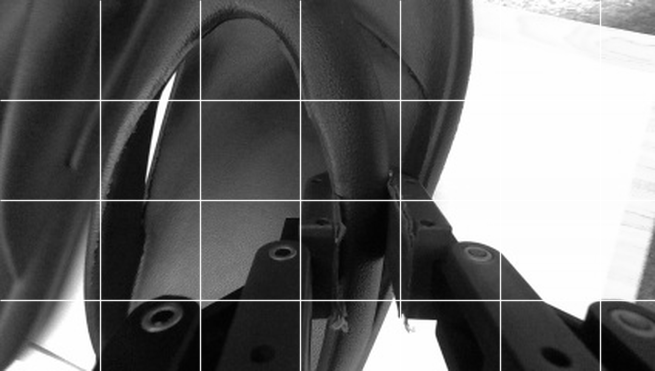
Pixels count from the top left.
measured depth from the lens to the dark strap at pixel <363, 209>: 97 millimetres
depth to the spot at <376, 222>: 100 millimetres
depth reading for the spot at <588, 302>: 299 millimetres
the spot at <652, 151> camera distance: 306 millimetres
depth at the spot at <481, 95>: 334 millimetres
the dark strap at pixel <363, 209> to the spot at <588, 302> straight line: 317 millimetres
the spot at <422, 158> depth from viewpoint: 165 millimetres
